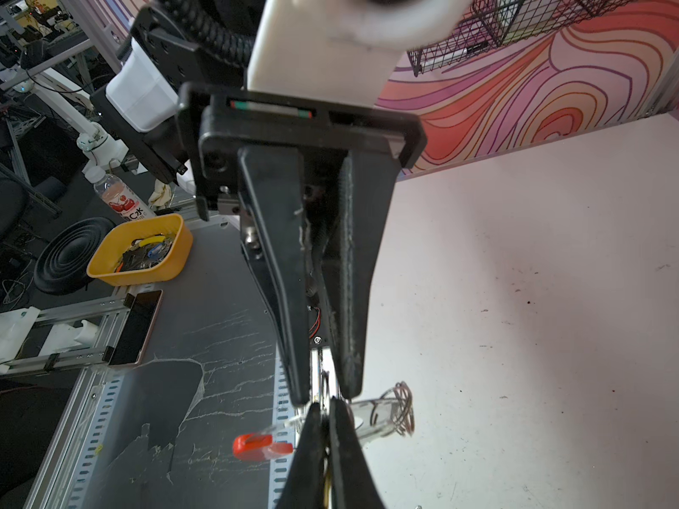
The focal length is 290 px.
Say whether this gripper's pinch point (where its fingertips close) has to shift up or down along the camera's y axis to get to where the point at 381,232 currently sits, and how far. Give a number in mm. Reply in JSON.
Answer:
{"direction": "up", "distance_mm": 58}

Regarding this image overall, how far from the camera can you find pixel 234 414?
47.2 cm

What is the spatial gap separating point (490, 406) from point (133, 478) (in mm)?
570

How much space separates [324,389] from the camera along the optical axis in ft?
0.311

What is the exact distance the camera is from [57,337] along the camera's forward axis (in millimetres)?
652

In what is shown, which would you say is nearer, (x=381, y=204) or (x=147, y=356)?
(x=381, y=204)

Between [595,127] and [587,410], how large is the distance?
634 millimetres

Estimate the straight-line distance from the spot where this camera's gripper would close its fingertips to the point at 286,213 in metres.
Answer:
0.064

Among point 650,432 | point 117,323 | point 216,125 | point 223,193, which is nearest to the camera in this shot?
point 216,125

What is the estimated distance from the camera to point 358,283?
9.9 centimetres

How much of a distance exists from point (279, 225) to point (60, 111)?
1270 mm

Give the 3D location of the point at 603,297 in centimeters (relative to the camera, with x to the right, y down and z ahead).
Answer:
(40.0, 6.1, 46.3)

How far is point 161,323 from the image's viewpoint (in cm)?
60.7

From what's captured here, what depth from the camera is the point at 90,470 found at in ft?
1.541

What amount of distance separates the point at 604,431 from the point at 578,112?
0.626m

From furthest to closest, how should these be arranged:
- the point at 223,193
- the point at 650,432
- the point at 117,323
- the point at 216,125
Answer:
the point at 117,323 > the point at 650,432 > the point at 223,193 > the point at 216,125

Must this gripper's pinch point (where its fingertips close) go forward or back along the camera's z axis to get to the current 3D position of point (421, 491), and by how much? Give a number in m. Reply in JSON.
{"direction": "forward", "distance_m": 0.285}

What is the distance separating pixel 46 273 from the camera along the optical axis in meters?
1.005

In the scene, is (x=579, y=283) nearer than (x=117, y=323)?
Yes

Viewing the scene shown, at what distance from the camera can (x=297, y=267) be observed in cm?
9.3

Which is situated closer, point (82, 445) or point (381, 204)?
point (381, 204)

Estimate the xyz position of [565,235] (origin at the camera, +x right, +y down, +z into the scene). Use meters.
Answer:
(0.395, -0.031, 0.531)

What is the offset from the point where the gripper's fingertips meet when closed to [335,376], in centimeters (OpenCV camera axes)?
(0.5, -1.1, 0.4)

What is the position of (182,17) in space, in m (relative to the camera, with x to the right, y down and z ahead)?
(-0.054, -0.075, 0.094)

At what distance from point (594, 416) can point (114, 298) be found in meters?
0.920

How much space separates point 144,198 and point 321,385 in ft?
3.307

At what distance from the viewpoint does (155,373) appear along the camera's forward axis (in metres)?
0.544
